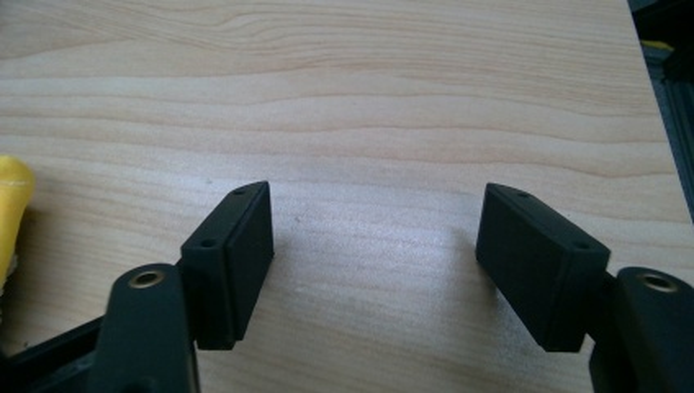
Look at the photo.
| direct distance the surface at (233, 58)–the surface at (316, 357) | 120 mm |
| the surface at (668, 326) range from camera | 52 mm |
| larger camera distance the surface at (233, 58) or the surface at (167, 203) | the surface at (233, 58) |
| sensor-to-surface at (585, 100) distance | 139 mm |
| Euclidean the surface at (334, 187)–the surface at (267, 252) | 33 mm |
| the surface at (267, 252) depth from viewpoint | 99 mm |
| camera depth of the surface at (334, 187) | 119 mm |
